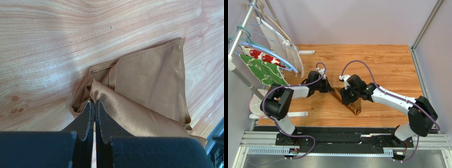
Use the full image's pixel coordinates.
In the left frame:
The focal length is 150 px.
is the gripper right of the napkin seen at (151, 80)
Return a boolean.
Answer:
false
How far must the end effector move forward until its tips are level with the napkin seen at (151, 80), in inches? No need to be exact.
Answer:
3 in
